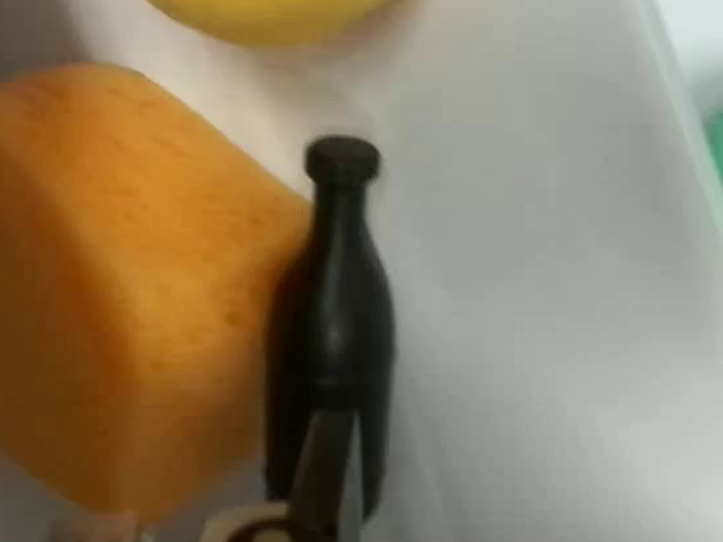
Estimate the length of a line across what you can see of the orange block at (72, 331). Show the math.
Actual size ≈ 11.6 cm
Opposite edges: (39, 479), (130, 72)
Apparent size = √((130 - 39)² + (479 - 72)²) = 417 px
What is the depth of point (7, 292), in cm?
24.4
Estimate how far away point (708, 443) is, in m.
0.22
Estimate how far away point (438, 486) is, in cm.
26.9
